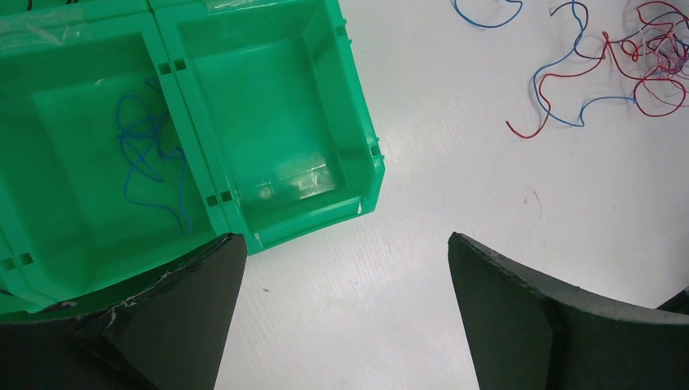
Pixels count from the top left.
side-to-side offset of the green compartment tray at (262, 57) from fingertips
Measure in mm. left: 76 millimetres
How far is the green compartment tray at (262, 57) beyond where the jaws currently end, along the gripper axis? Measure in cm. about 21.3 centimetres
